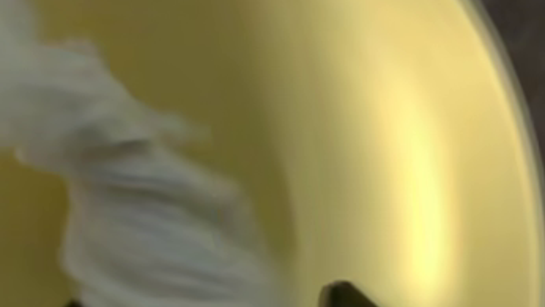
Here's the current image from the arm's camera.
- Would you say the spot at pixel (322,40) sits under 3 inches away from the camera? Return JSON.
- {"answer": false}
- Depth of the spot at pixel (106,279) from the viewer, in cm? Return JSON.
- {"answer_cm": 8.5}
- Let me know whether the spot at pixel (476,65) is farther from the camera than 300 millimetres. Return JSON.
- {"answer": false}
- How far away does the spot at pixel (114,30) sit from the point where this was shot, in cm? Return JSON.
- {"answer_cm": 10.3}
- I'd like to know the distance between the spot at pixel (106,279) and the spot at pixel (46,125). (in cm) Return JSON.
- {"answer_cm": 3.0}
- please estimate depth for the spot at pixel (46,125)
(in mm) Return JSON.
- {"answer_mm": 90}
